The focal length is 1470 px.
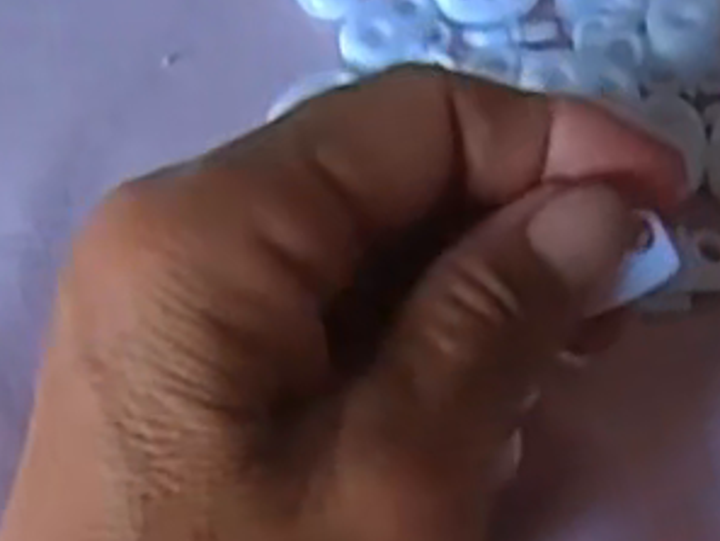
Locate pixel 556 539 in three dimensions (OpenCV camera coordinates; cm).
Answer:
(3.2, 4.4, 24.0)

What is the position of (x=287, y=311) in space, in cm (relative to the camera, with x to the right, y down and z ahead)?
(-0.9, 0.5, 19.0)

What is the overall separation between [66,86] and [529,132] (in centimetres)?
11.7

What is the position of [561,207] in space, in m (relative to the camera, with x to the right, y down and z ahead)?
(0.029, -0.009, 0.212)

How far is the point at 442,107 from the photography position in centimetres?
20.6

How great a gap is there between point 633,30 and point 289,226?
0.408 ft

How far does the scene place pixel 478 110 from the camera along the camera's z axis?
21.0cm

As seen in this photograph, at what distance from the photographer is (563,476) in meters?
0.246

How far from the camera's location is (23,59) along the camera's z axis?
0.972 feet

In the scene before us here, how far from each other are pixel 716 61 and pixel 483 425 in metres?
0.124

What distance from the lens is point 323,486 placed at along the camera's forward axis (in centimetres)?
17.8

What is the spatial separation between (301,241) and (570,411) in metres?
0.082

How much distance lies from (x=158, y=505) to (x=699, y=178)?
5.60 inches

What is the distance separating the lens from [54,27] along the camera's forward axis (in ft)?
0.988

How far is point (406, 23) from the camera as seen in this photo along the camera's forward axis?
0.297 metres

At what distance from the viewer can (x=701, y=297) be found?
0.269m

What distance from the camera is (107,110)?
0.291 meters
